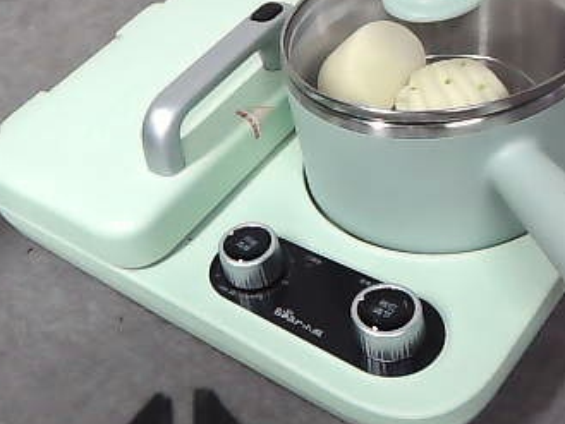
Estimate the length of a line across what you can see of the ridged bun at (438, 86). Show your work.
Real size: about 4.9 cm
Edges: (399, 91), (496, 79)
Apparent size = sqrt((496 - 399)^2 + (91 - 79)^2) = 98 px
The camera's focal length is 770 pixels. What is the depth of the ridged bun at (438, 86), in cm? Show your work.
Depth = focal length * real size / apparent size = 770 * 4.9 / 98 = 38.5 cm
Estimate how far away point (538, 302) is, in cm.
37.0
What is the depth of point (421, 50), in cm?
43.0
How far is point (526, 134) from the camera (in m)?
0.351
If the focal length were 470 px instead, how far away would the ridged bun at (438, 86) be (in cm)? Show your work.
Depth = focal length * real size / apparent size = 470 * 4.9 / 98 = 23.5 cm
